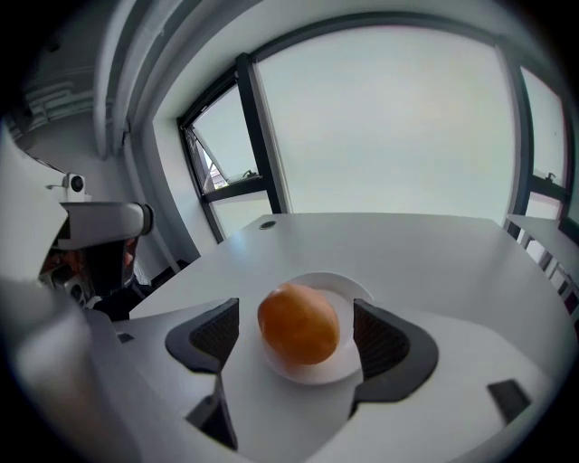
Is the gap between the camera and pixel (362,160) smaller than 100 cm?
yes
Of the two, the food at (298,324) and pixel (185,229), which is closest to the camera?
the food at (298,324)
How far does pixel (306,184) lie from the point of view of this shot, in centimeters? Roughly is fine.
85 cm
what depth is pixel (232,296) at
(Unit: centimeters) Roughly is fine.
22 cm
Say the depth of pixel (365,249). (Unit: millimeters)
268 mm
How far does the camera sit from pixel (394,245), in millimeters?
253 mm
